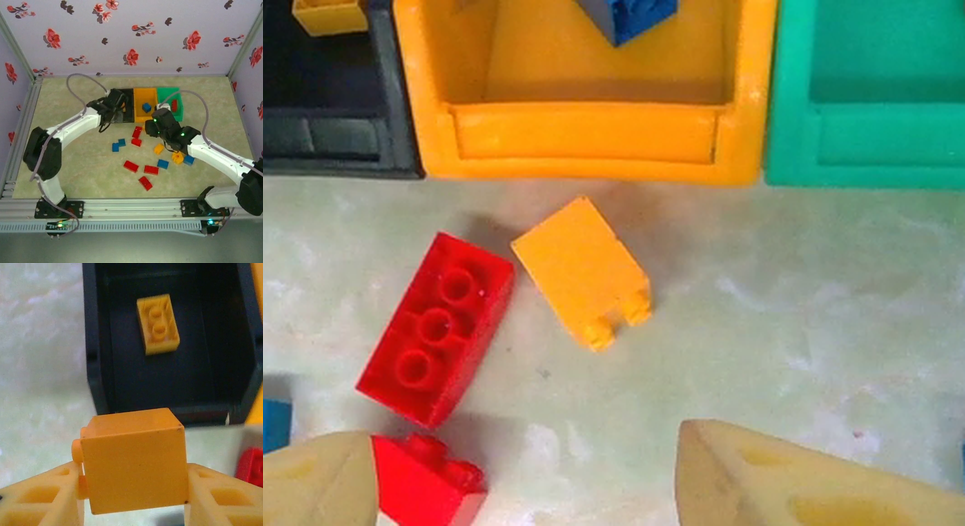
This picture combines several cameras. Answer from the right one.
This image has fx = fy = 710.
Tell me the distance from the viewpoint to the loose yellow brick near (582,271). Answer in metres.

about 0.238 metres

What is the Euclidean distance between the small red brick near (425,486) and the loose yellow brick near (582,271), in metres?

about 0.086 metres

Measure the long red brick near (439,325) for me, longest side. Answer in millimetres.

about 64 millimetres

